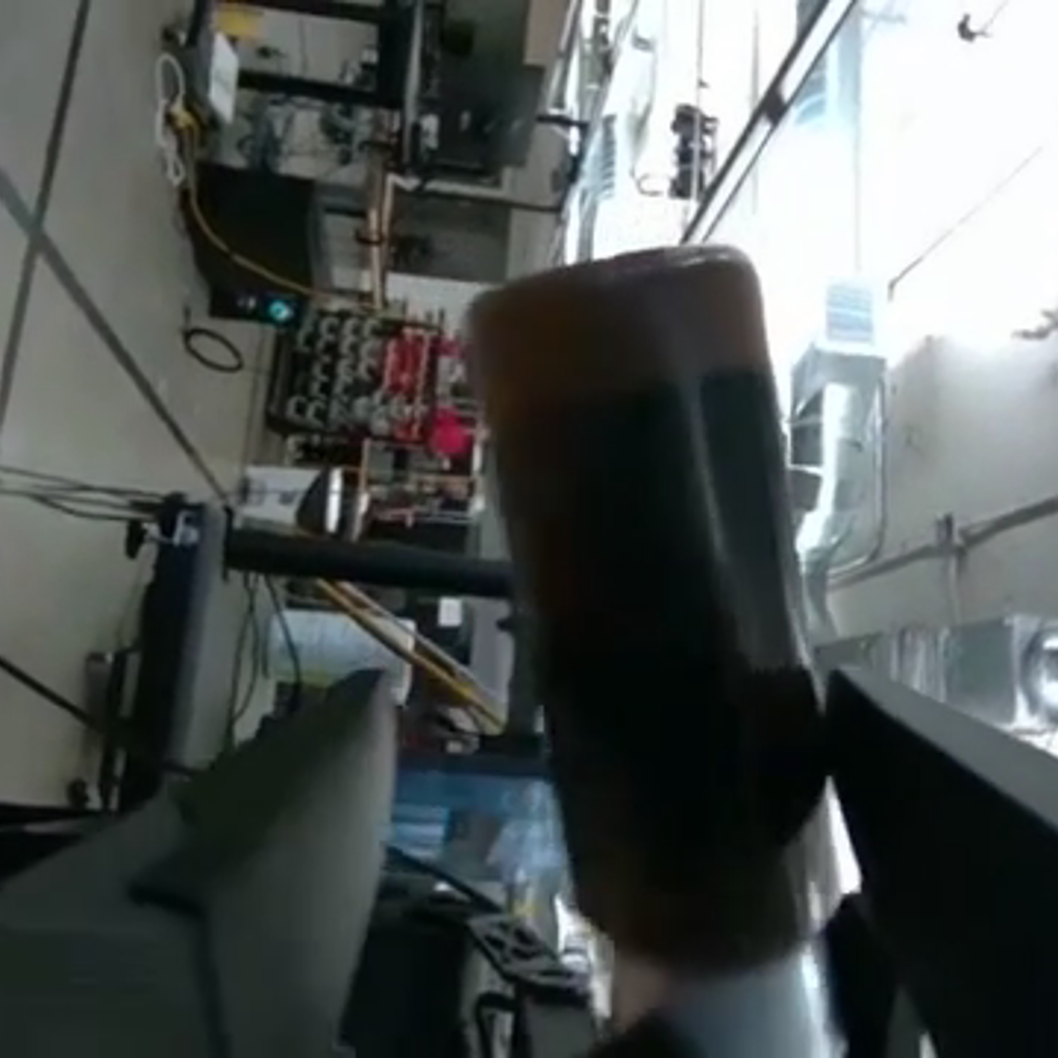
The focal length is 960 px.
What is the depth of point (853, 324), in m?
3.52
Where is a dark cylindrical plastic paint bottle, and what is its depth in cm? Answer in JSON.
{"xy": [642, 589], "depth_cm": 9.4}
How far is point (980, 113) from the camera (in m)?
3.16
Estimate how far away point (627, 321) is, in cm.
8.9
